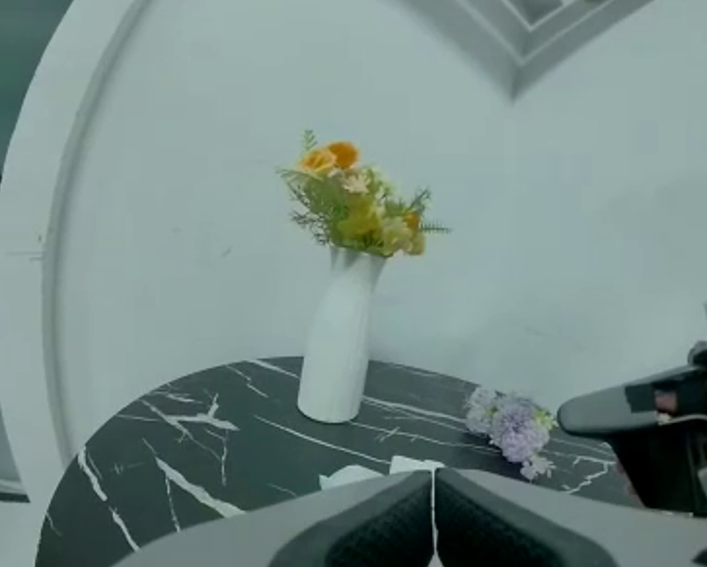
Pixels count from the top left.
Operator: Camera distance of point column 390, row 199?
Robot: 386 mm
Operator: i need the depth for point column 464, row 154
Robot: 780 mm
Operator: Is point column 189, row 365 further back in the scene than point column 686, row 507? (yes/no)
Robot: yes
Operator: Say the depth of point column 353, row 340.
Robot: 392 mm
